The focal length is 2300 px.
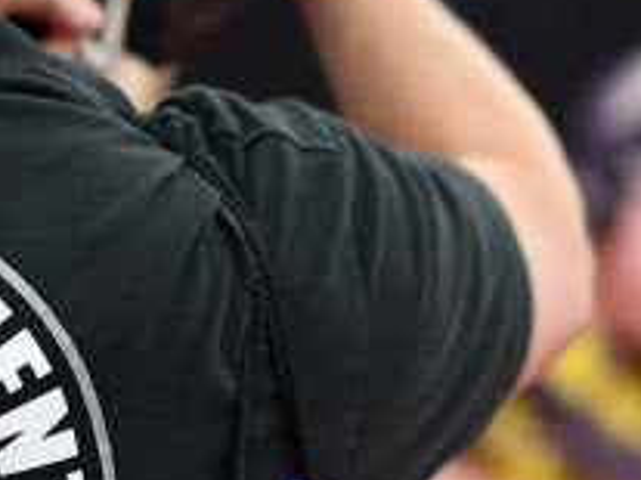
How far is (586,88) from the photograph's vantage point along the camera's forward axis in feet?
11.8

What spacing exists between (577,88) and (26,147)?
2.55 meters

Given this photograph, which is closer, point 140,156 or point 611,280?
point 140,156

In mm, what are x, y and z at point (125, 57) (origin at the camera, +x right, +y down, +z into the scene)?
(-157, -147, 1839)

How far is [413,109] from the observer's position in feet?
4.78

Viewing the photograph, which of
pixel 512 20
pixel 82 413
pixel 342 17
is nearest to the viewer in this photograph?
pixel 82 413

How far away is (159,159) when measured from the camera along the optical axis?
1.14 m

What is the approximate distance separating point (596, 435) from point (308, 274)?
2543 millimetres

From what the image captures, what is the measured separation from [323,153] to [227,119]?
0.17 feet

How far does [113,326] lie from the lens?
110cm

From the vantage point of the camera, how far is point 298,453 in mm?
1173

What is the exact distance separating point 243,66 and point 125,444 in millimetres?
2496

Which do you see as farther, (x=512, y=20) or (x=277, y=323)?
(x=512, y=20)

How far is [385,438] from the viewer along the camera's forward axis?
124 centimetres

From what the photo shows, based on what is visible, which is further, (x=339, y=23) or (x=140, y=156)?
(x=339, y=23)

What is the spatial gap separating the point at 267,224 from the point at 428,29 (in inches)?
14.9

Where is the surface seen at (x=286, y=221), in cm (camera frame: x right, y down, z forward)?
(-2, -1, 116)

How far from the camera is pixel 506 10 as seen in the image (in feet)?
11.8

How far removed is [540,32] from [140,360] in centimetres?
255

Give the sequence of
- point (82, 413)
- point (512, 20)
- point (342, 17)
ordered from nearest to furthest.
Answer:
point (82, 413) < point (342, 17) < point (512, 20)

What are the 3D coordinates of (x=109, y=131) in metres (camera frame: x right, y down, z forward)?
(-0.10, -0.05, 1.13)

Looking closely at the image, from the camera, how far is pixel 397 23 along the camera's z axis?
1.50 meters

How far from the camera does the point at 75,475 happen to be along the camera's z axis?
1105mm
